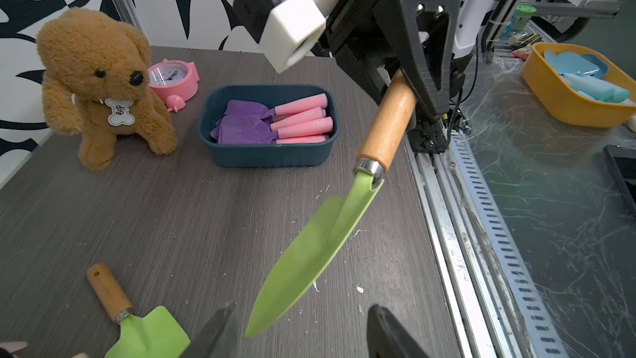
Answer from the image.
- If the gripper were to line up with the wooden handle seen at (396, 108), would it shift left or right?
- Relative to the gripper, the wooden handle seen at (396, 108) is on the right.
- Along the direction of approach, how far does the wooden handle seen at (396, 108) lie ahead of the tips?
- Only counting the approach direction, the wooden handle seen at (396, 108) is forward of the fingertip plane by 9.6 cm.
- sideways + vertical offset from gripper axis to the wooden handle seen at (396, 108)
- To line the gripper up with the wooden handle seen at (396, 108) in its own frame, it should move 6.3 cm right and 5.8 cm up.
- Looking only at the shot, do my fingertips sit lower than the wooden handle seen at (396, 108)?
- Yes.
